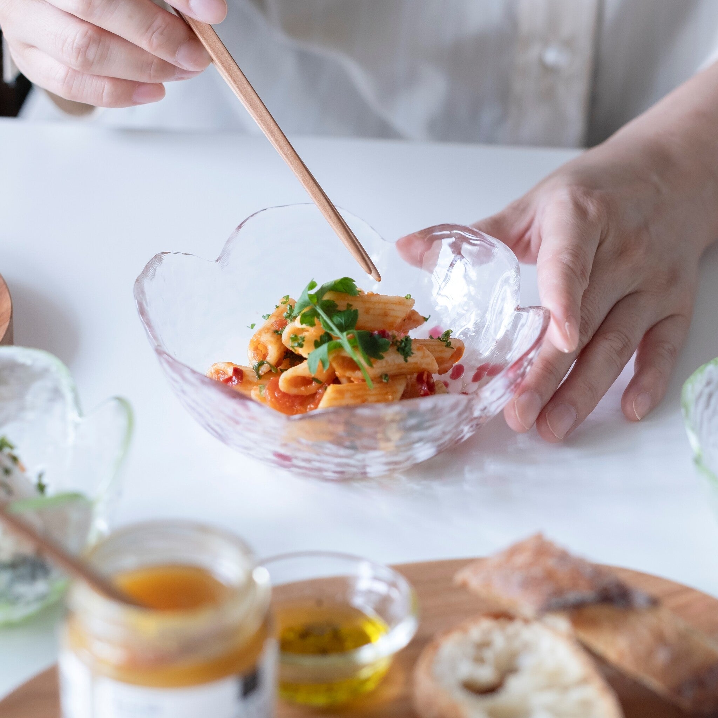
### distance from camera to the small glass bowl with olive oil near x=337, y=624? Use mm. No need to be exact.
381 millimetres

### In the real world, how long is the penne pasta near x=342, y=350? Use mm. No need to be exact.
99 millimetres

### So how far away from us is the bread crust near x=545, y=579 in this picture? Use mm. No need to be exact.
374 millimetres

### How long is it, the apple shaped glass bowl near x=281, y=268? Use mm. No need to be exact.
168 millimetres

